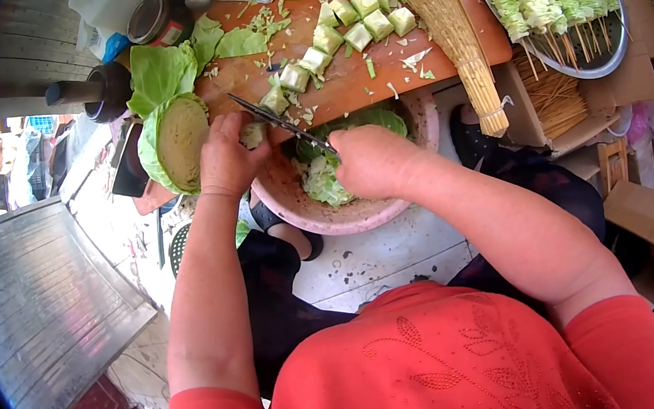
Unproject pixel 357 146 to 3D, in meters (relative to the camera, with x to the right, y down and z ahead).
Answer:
(0.029, -0.056, 0.258)

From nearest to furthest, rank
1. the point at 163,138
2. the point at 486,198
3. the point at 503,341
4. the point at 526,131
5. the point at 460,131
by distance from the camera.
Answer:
the point at 503,341, the point at 486,198, the point at 163,138, the point at 526,131, the point at 460,131

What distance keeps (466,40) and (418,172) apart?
0.231 m

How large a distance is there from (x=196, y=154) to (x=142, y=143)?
9.2cm

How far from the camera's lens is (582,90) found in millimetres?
405

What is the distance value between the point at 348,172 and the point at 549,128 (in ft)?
1.649

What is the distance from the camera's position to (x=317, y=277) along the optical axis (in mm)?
753

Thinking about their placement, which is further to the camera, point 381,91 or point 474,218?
point 381,91

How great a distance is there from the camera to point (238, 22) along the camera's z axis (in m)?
0.354

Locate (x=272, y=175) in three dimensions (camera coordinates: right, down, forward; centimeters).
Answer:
(-11.9, -6.1, 58.0)

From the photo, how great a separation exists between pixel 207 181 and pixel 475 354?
1.104 feet

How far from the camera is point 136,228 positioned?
0.814 meters

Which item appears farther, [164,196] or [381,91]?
[164,196]

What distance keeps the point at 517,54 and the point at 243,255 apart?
63.9cm

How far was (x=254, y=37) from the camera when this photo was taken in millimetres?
355

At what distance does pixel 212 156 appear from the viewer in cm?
31.3

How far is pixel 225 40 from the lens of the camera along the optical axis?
0.360m

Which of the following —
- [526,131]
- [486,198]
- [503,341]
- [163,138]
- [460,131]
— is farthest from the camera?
[460,131]

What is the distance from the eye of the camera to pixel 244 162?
13.03 inches

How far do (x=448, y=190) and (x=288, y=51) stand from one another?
1.033 ft

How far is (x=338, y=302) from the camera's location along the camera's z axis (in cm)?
76.7

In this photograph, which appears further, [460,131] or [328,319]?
[460,131]

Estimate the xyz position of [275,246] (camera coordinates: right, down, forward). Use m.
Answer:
(-0.102, 0.082, 0.518)
